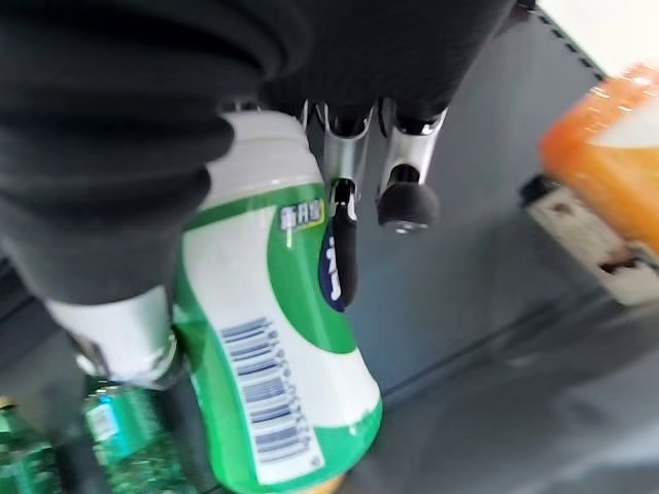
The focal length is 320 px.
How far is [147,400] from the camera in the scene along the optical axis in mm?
307

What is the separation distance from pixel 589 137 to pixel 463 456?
0.756 feet

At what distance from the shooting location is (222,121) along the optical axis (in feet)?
0.189

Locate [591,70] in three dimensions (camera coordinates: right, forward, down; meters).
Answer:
(0.274, 0.318, -0.190)

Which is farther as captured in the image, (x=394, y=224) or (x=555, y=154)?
(x=555, y=154)

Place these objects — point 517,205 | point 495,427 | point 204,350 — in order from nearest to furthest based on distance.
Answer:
point 204,350 → point 495,427 → point 517,205

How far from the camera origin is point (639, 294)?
0.226m

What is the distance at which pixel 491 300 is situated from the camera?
31.0cm

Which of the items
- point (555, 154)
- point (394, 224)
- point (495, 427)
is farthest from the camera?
point (495, 427)

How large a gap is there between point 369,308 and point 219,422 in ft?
0.870

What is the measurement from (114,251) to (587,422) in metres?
0.289

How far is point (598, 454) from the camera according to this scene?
0.202 meters

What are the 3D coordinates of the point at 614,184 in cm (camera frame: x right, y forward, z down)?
(16.2, 17.4, -4.2)

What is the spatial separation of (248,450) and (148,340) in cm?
3.7

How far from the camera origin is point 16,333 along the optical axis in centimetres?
39.8

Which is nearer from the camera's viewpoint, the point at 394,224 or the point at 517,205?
the point at 394,224

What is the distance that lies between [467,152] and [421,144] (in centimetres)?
25.6

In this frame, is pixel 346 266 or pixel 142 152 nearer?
pixel 142 152

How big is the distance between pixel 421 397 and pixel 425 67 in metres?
0.296

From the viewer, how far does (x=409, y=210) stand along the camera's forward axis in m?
0.115

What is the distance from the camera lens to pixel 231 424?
8.4 centimetres

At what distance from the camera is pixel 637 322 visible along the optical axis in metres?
0.232

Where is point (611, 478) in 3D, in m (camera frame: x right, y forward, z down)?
(0.177, 0.189, 0.128)
